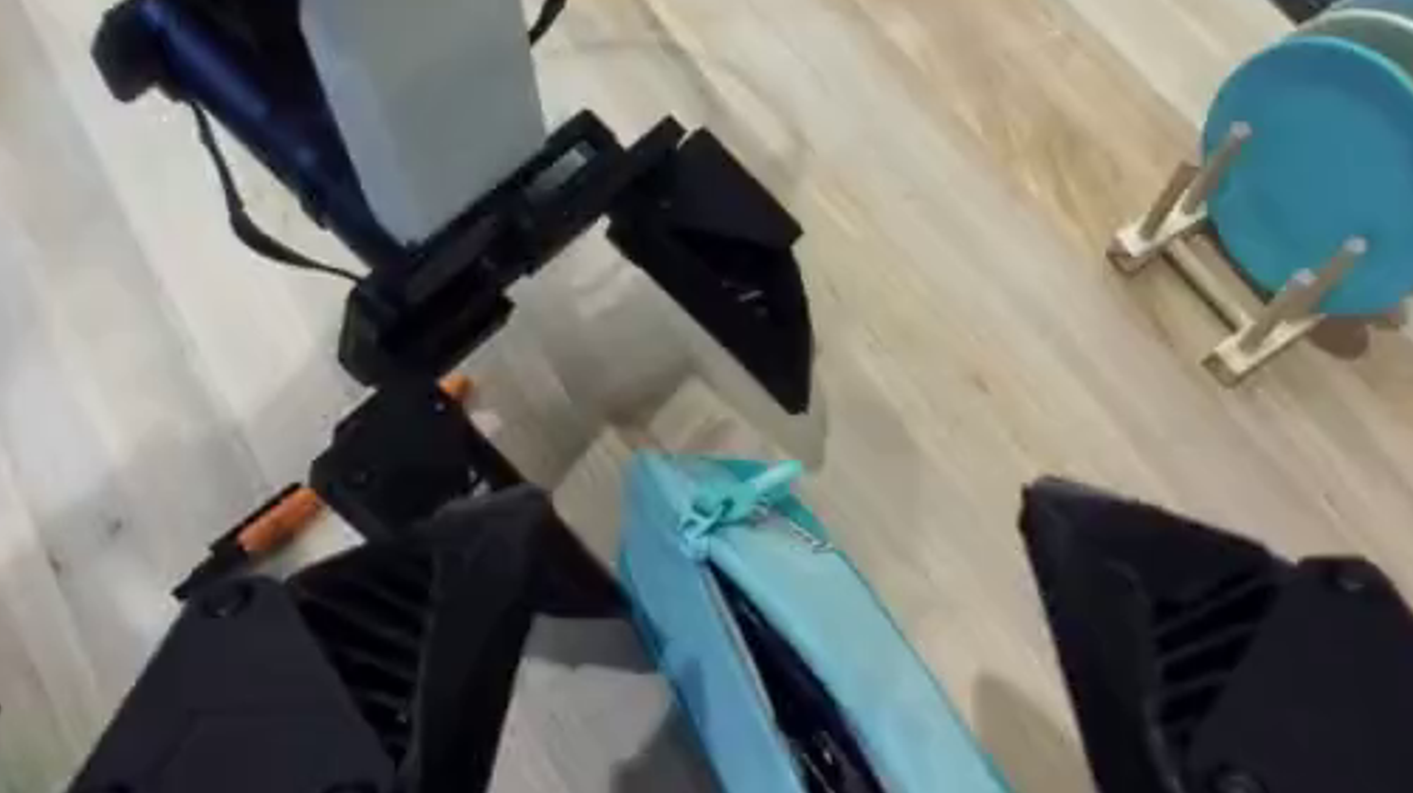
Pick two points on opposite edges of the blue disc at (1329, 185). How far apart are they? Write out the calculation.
Real size ~ 11.0 cm
Edges: (1329, 38), (1329, 311)
Size in the image = 311 - 38 = 273 px
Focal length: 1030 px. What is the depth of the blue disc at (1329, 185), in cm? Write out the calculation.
Distance = focal length * real size / size in the image = 1030 * 11.0 / 273 = 41.5 cm
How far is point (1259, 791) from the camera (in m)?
0.107
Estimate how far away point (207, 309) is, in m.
0.478
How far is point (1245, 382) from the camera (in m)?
0.455
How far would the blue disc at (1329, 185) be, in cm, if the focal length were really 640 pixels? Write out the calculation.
Distance = focal length * real size / size in the image = 640 * 11.0 / 273 = 25.8 cm
